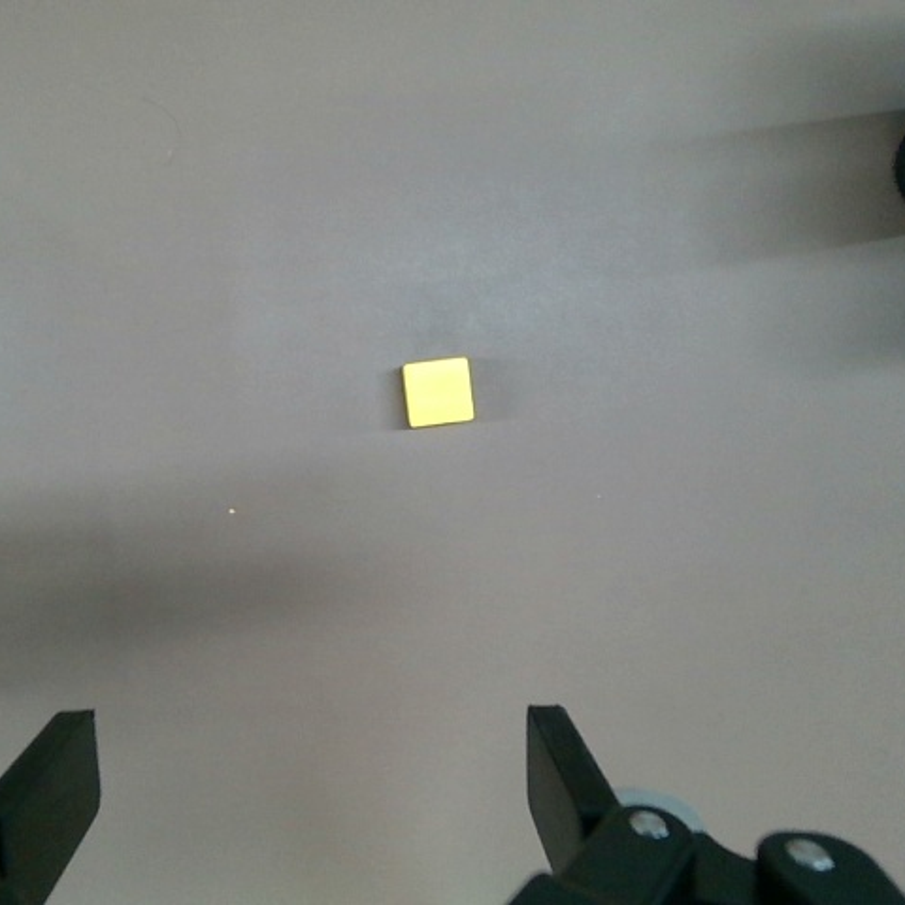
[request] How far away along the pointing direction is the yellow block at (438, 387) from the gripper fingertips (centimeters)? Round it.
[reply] 42
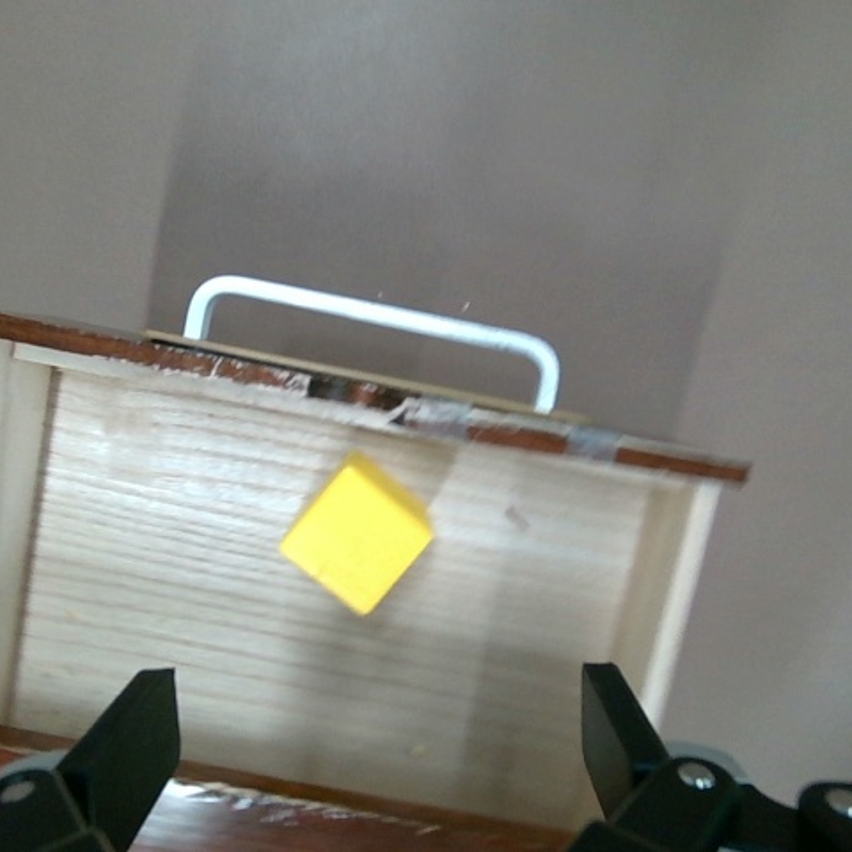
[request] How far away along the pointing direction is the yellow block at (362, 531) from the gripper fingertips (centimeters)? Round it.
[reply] 14
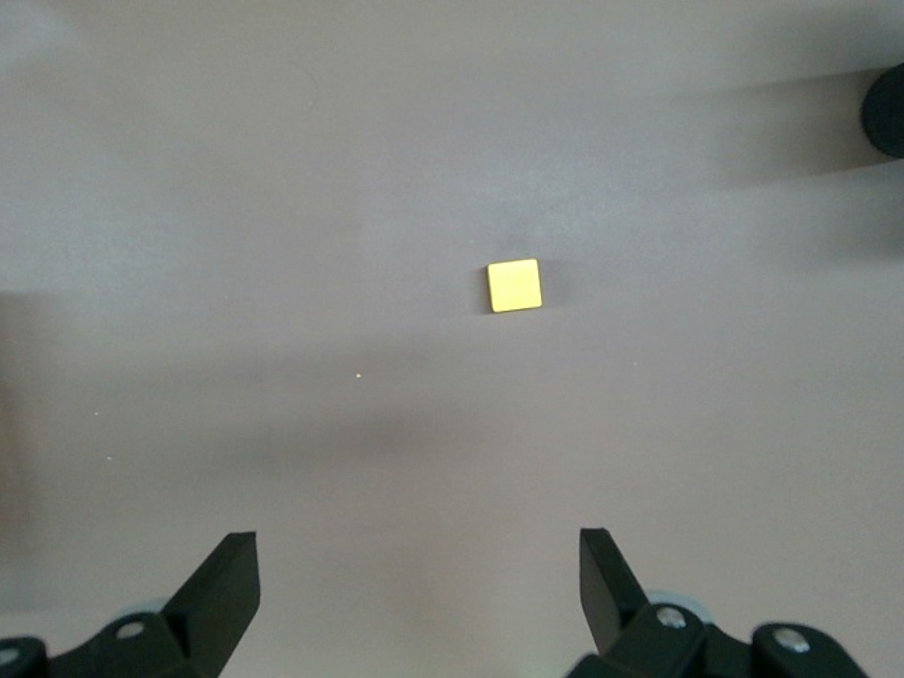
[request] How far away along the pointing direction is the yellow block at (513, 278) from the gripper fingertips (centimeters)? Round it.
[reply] 41
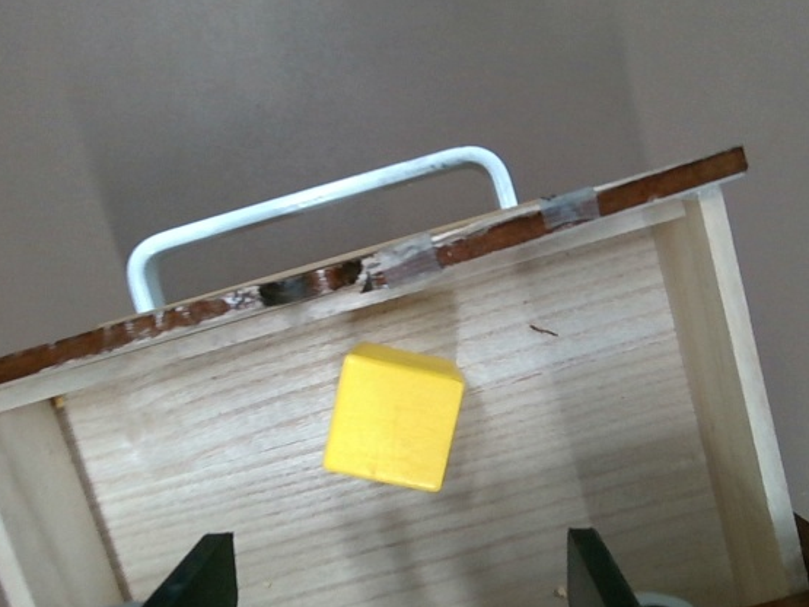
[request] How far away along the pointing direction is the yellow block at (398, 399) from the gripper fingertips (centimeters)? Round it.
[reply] 7
